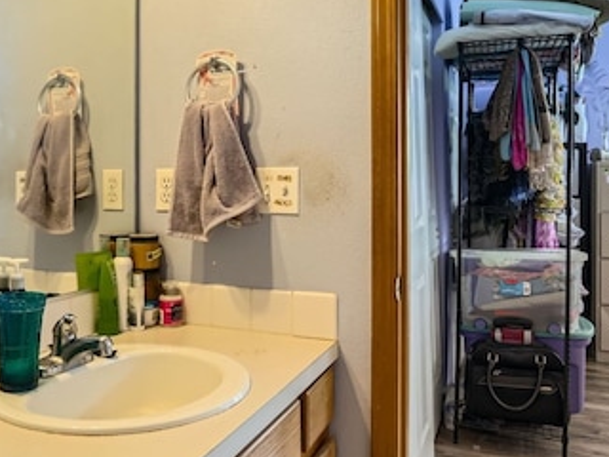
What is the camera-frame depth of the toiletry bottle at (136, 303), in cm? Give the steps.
Opposite edges: (136, 272), (137, 328)
Actual size parallel to the image plane ≈ 13.6 cm
Apparent size = √((137 - 136)² + (328 - 272)²) = 56 px
Focal length ≈ 590 px
Depth = focal length · actual size / apparent size = 590 · 13.6 / 56 = 143.3 cm
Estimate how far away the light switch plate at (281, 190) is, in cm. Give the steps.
Opposite edges: (278, 166), (278, 215)
Actual size parallel to the image plane ≈ 11.5 cm
Apparent size = 215 - 166 = 49 px
Depth = focal length · actual size / apparent size = 590 · 11.5 / 49 = 138.5 cm
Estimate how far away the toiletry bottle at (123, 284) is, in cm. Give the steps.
Opposite edges: (120, 237), (128, 328)
Actual size parallel to the image plane ≈ 21.9 cm
Apparent size = √((128 - 120)² + (328 - 237)²) = 91 px
Depth = focal length · actual size / apparent size = 590 · 21.9 / 91 = 142.0 cm
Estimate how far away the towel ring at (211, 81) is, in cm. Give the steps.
Opposite edges: (188, 79), (241, 78)
Actual size parallel to the image plane ≈ 12.9 cm
Apparent size = √((241 - 188)² + (79 - 78)²) = 53 px
Depth = focal length · actual size / apparent size = 590 · 12.9 / 53 = 143.6 cm
